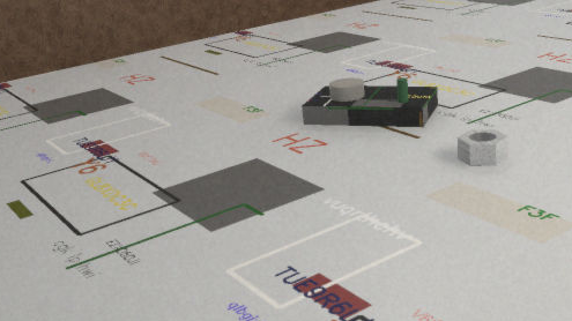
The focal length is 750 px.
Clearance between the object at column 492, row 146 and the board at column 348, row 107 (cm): 6 centimeters
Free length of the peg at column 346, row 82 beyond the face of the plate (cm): 1 centimeter
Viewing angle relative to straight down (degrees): 69 deg
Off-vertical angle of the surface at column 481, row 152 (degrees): 0 deg
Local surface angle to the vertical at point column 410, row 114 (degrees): 0 deg
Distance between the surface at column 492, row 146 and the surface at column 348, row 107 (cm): 13 centimeters
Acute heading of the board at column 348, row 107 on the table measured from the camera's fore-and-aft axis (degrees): 65 deg
